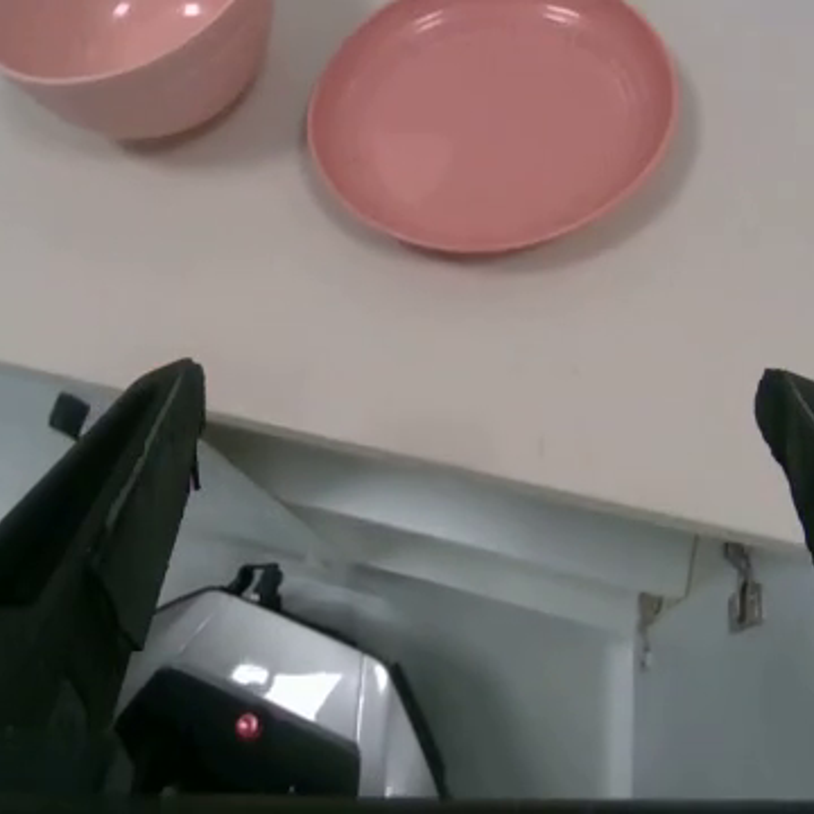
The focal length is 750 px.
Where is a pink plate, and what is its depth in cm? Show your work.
Pixel: (491, 111)
Edges: (308, 126), (672, 126)
Span in pixels = 672 − 308 = 364 px
Real span ≈ 17.6 cm
Depth = focal length × real span / span in pixels = 750 × 17.6 / 364 = 36.3 cm
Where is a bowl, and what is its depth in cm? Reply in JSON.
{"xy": [120, 89], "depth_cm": 32.9}
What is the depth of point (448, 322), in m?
0.34
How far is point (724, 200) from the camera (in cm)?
35.1
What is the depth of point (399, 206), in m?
0.36
